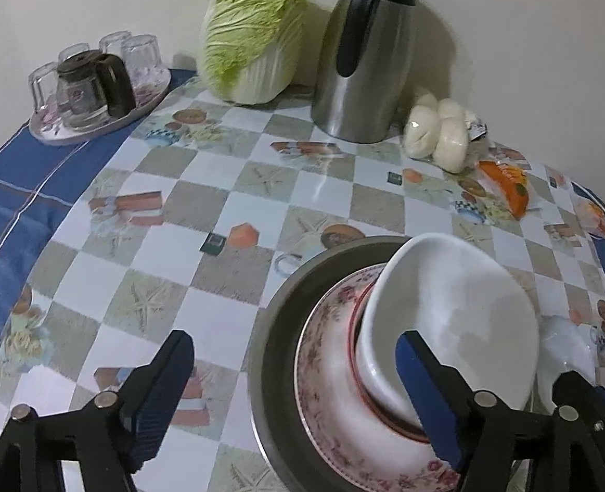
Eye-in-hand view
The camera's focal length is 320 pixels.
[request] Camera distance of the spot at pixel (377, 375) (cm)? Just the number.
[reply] 12.6
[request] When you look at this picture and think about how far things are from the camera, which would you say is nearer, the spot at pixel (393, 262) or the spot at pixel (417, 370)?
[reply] spot at pixel (417, 370)
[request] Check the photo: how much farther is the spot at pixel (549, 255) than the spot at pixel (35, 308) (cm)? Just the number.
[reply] 14.1
